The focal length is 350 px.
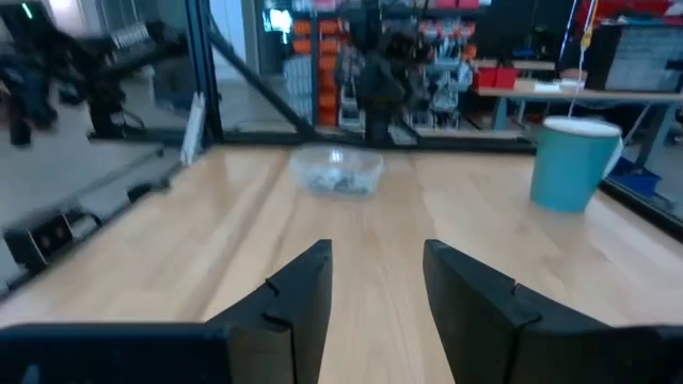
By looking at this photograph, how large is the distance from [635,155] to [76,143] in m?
3.367

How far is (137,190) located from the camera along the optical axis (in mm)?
526

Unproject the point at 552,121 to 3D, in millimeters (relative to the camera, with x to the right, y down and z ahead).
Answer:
(303, -105, 496)

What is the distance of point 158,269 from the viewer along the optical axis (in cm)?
35.8

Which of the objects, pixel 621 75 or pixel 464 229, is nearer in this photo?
pixel 464 229

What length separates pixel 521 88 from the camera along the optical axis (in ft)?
7.185

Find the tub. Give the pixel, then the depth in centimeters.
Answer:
(337, 175), 52.3 centimeters

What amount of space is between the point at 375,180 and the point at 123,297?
0.341 m

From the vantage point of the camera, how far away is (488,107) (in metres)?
2.523

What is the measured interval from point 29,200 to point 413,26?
63.4cm

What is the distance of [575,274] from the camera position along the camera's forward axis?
0.373 m

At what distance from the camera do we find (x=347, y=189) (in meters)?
0.530

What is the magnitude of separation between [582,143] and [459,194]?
0.177 m

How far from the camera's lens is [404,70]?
561 millimetres

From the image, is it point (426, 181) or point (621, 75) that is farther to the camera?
point (621, 75)

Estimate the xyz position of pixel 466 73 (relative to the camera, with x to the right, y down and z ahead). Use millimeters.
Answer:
(763, -745, 2121)

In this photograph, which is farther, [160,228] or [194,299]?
[160,228]

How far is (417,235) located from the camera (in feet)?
1.432
